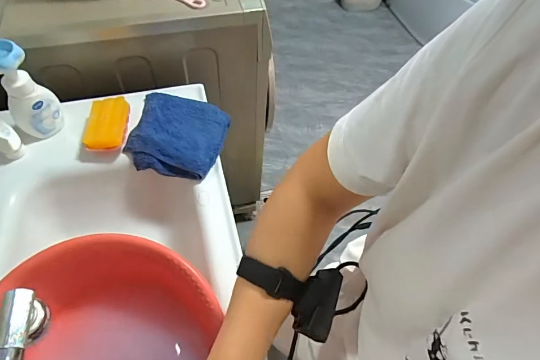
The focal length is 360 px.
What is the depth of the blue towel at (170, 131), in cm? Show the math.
Endpoints: (130, 131), (221, 150)
Real size ≈ 18.9 cm
Size in the image = √((221 − 130)² + (150 − 131)²) = 93 px
Depth = focal length × real size / size in the image = 360 × 18.9 / 93 = 73.2 cm
